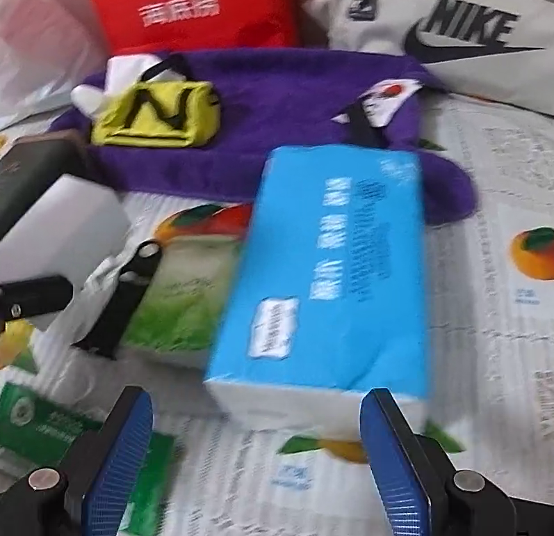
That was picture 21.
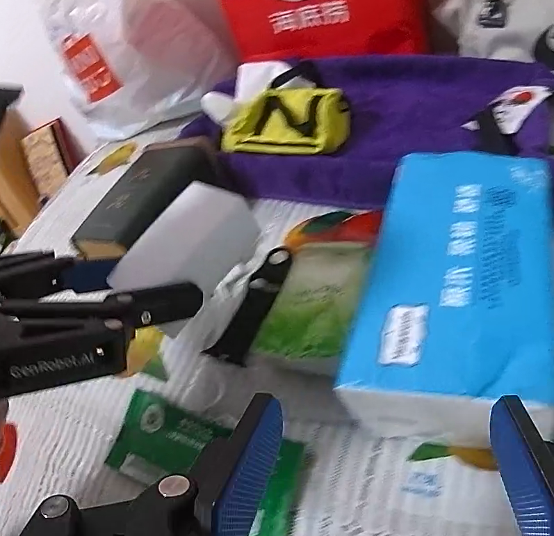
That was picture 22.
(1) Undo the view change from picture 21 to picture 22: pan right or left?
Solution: right
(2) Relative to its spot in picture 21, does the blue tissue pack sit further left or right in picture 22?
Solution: right
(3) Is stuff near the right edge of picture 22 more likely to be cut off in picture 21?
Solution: no
